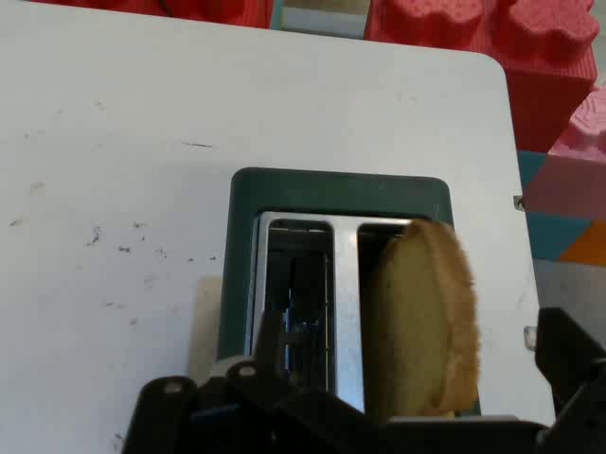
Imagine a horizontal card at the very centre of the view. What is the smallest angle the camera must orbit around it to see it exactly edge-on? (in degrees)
59°
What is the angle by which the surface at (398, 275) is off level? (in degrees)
82°
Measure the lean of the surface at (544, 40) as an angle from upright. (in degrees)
21°
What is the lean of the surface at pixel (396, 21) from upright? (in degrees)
0°
